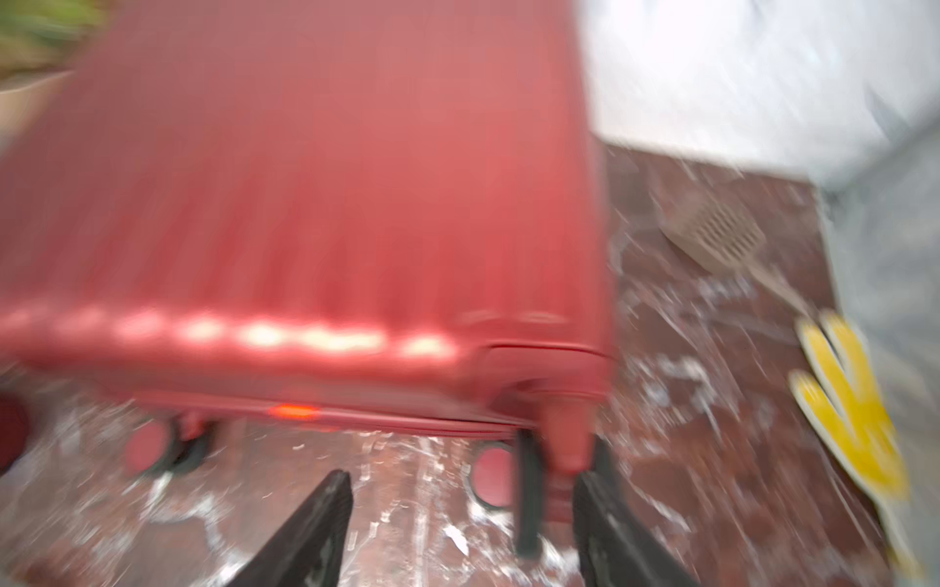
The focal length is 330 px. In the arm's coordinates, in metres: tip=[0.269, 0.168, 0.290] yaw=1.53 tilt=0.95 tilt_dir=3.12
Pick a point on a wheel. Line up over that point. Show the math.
Wheel: at (530, 465)
Going straight down, the gripper lands at: (471, 483)
Gap right in the image ≈ 0.031 m
Gap up in the image ≈ 0.006 m
Image right, in the arm's axes = (cos(yaw), sin(yaw)) = (cos(1.53), sin(1.53)) = (0.041, 0.999)
Image up, in the arm's axes = (-sin(yaw), cos(yaw)) = (-0.999, 0.041)
Move = gap right × image right + gap up × image up = 0.031 × (0.041, 0.999) + 0.006 × (-0.999, 0.041) = (-0.005, 0.031) m
Goal = tip + move = (0.269, 0.168) + (-0.005, 0.031) = (0.264, 0.199) m
Length of the move = √((-0.005)² + 0.031²) = 0.031 m
Already lined up (within 0.02 m)? 0.031 ≥ 0.02, so no
